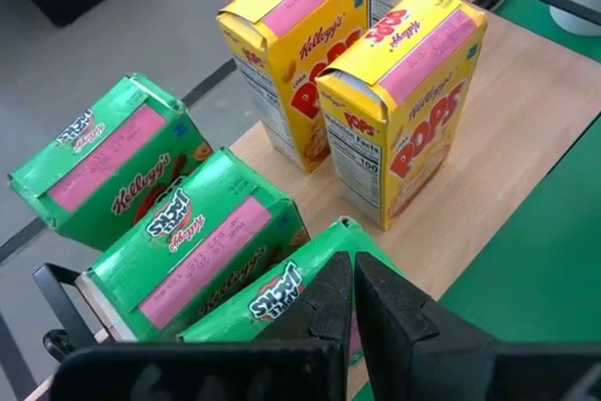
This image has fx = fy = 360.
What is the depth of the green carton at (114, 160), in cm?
14.9
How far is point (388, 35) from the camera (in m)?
0.153
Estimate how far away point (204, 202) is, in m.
0.135
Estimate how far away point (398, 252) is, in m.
0.243
